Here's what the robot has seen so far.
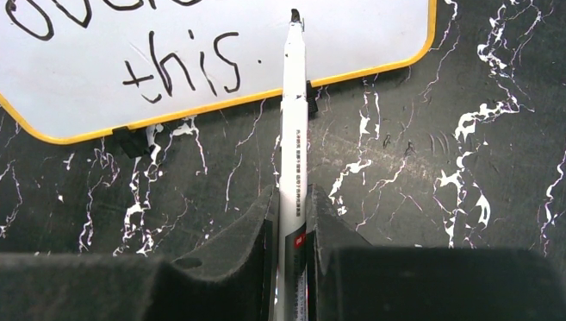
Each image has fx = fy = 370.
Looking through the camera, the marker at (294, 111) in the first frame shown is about 0.130 meters away.
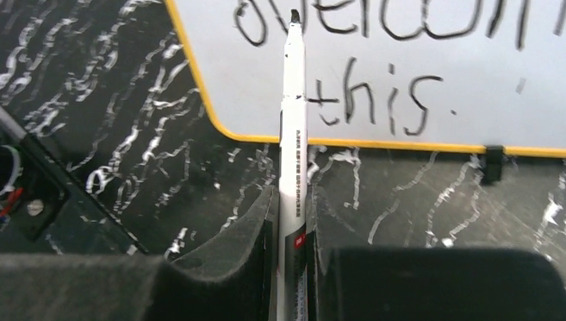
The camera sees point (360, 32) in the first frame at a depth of 0.286 meters.
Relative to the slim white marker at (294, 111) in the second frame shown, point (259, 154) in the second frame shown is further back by 0.238 meters.
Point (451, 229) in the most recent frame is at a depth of 0.288 meters.
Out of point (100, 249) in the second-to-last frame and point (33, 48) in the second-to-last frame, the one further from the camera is point (100, 249) in the second-to-last frame.
